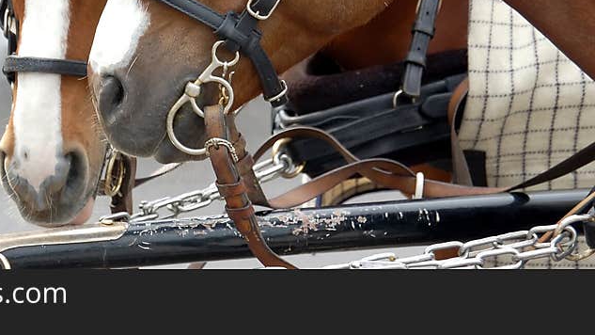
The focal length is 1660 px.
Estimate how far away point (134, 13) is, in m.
1.878
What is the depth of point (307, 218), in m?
2.147
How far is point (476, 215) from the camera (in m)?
2.149
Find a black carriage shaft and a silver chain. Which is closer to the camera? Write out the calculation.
Black carriage shaft: pixel (308, 232), depth: about 213.8 cm
Silver chain: pixel (203, 195), depth: about 249.2 cm
Comparison: 213.8 < 249.2
Closer: black carriage shaft
